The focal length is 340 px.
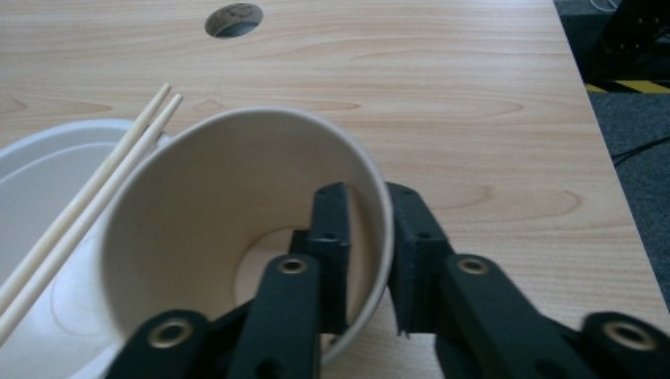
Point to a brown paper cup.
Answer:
(237, 229)

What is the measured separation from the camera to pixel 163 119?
0.521 ft

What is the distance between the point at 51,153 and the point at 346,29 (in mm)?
210

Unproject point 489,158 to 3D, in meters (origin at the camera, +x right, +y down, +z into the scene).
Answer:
(0.087, -0.017, 0.192)

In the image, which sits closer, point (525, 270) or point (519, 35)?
point (525, 270)

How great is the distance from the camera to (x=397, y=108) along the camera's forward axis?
21.9 centimetres

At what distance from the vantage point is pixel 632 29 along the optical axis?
0.972 m

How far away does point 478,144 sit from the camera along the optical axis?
19.8 centimetres

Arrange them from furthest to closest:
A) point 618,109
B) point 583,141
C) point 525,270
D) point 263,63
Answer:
point 618,109 → point 263,63 → point 583,141 → point 525,270

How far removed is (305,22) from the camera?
0.911 ft

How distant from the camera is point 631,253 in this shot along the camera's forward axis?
157 mm

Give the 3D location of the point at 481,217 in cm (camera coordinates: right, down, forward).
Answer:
(7.5, 1.4, 17.4)

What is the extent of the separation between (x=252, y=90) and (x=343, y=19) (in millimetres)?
99

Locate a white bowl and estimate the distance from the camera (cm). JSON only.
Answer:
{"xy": [48, 196], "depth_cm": 17.5}

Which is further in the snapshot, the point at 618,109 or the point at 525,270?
the point at 618,109

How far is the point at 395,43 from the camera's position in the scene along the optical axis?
9.94 inches

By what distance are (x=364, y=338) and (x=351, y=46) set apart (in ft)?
0.662

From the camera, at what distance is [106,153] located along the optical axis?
0.174 meters

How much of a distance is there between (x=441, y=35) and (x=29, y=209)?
276mm
